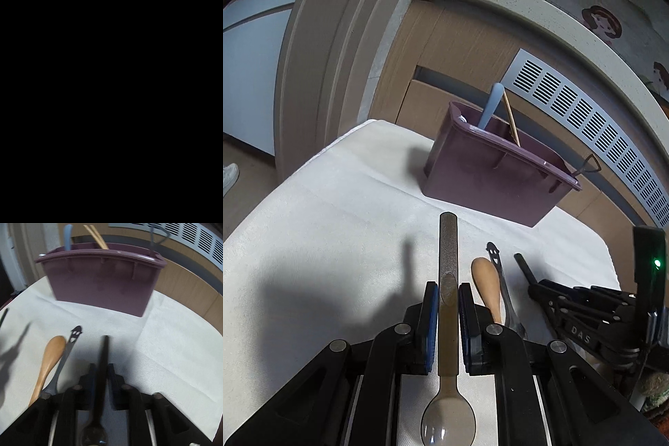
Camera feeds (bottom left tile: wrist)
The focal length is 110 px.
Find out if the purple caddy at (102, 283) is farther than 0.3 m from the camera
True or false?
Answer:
false
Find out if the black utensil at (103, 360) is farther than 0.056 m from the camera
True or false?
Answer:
true
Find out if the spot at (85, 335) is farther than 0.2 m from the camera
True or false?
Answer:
false
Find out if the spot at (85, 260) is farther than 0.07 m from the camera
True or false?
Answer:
true
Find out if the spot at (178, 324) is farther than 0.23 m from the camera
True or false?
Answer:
false
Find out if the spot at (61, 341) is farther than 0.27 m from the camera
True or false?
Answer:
false
